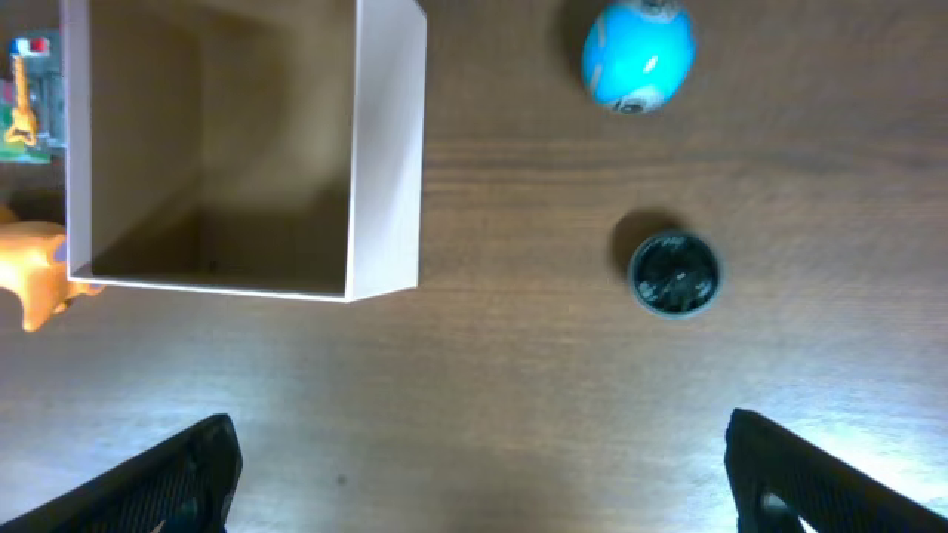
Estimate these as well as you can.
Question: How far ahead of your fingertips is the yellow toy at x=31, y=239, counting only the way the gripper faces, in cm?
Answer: 25.5 cm

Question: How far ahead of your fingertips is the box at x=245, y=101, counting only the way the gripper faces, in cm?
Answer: 31.2 cm

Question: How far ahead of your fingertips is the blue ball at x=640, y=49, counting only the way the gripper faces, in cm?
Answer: 20.1 cm

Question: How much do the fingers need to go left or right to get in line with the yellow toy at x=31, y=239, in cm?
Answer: 32.7 cm left

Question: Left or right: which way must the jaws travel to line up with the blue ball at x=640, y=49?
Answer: Right

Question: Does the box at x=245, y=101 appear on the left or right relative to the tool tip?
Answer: Left

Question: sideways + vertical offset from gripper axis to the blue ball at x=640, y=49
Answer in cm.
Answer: 8.7 cm right and 7.0 cm up

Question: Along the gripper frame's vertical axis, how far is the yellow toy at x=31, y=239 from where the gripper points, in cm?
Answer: 5.8 cm down

